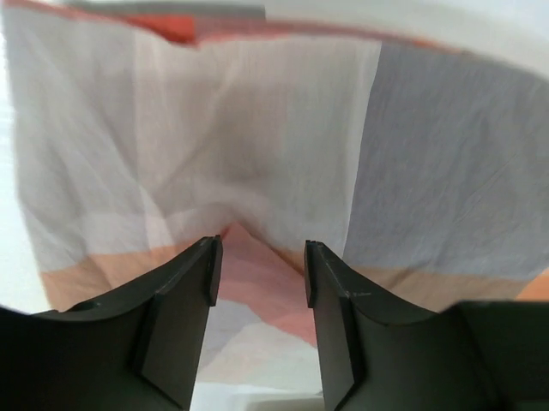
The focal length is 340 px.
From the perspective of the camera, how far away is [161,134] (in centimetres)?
15.3

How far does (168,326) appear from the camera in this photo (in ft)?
0.286

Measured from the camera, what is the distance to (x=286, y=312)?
222 mm

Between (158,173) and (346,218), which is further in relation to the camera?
(346,218)

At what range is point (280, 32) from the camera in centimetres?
13.6

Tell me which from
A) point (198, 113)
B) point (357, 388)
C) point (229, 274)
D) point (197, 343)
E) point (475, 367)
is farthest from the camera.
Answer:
point (229, 274)

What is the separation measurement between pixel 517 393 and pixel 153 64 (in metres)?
0.149

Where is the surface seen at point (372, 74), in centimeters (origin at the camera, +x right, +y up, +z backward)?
(4.4, 6.1, -15.1)

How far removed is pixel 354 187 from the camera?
18.3 centimetres

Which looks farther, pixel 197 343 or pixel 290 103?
pixel 290 103

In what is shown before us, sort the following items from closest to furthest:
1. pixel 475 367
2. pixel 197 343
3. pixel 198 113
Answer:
pixel 475 367 → pixel 197 343 → pixel 198 113

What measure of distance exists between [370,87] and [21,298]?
23.3 centimetres

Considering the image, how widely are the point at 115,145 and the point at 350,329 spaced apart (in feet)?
0.435

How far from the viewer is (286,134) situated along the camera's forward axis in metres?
0.161

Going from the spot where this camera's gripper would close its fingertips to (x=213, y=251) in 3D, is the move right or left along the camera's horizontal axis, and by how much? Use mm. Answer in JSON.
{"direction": "left", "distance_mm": 20}

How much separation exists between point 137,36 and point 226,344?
19.7 centimetres

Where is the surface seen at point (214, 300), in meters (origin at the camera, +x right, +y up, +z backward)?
(-0.026, -0.040, -0.147)

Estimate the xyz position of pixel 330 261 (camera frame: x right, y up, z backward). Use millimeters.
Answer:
(19, -18, -112)

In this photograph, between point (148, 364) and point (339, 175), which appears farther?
point (339, 175)

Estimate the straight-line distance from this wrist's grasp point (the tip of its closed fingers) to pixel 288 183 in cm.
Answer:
4.1

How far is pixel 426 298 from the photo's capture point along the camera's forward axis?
0.686ft

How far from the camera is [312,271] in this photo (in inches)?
5.16

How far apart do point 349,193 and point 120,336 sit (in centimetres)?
14.5

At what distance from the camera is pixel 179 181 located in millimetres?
167

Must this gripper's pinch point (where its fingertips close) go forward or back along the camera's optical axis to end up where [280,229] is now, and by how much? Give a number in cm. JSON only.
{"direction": "forward", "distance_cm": 4.2}

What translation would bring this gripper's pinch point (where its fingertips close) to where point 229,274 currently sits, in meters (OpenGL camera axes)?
(-0.021, -0.023, -0.052)

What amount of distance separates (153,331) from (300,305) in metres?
0.153
